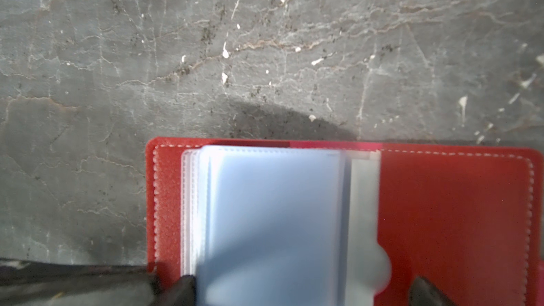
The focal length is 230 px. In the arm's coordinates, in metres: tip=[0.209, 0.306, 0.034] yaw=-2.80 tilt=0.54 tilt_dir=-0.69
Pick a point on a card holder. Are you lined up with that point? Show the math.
Card holder: pixel (454, 215)
Going straight down, the gripper lands at: (303, 286)
Offset right in the picture ≈ 0.058 m
Offset up in the picture ≈ 0.028 m
Picture right, in the arm's axes = (cos(yaw), sin(yaw)) = (cos(-2.80), sin(-2.80)) = (-0.942, -0.335)
Picture up, in the arm's axes = (-sin(yaw), cos(yaw)) = (0.335, -0.942)
Move = offset right × picture right + offset up × picture up = 0.058 × (-0.942, -0.335) + 0.028 × (0.335, -0.942) = (-0.045, -0.046) m
New position = tip + move = (0.209, 0.306) + (-0.045, -0.046) = (0.164, 0.260) m
Length of the move = √((-0.045)² + (-0.046)²) = 0.064 m
Lined up (within 0.02 m)? 0.064 ≥ 0.02, so no
